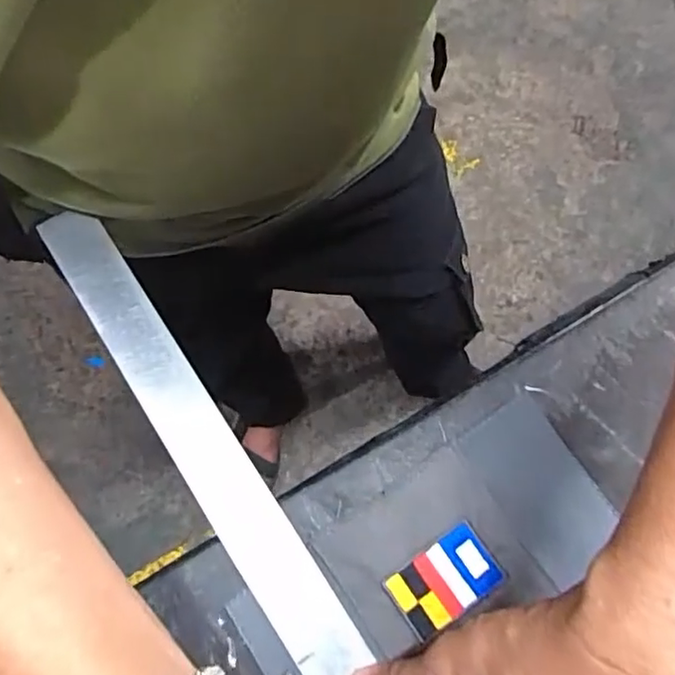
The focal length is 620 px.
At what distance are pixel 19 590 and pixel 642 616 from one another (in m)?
0.18

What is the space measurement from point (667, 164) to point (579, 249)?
1.059 ft

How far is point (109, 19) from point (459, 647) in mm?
245

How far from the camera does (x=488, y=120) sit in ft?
4.90

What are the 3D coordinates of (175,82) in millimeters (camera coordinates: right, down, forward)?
(-61, -96, 232)

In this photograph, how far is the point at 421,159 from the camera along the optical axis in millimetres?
517

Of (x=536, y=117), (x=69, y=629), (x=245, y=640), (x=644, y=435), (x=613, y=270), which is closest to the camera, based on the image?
(x=69, y=629)

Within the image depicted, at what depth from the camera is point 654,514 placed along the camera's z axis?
6.53 inches

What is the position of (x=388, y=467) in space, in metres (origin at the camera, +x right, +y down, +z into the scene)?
(0.025, 0.064, 0.302)

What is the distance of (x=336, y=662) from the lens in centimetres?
27.3

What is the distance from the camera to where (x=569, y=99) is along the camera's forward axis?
1.50 metres

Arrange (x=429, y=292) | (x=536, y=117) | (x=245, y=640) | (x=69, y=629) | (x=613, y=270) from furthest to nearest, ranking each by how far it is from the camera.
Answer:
1. (x=536, y=117)
2. (x=613, y=270)
3. (x=429, y=292)
4. (x=245, y=640)
5. (x=69, y=629)

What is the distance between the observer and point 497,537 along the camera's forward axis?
291 millimetres

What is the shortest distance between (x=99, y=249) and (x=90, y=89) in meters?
0.11

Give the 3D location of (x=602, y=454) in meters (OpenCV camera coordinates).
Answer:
(0.132, 0.058, 0.307)

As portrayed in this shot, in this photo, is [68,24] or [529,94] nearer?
[68,24]

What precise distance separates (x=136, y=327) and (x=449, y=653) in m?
0.21

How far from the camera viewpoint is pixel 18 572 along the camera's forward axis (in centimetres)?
19.7

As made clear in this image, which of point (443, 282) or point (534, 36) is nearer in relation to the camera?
point (443, 282)

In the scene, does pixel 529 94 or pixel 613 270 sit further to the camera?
pixel 529 94

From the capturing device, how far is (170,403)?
308mm

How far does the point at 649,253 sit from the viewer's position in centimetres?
133.4

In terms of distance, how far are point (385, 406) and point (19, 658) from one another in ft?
3.42
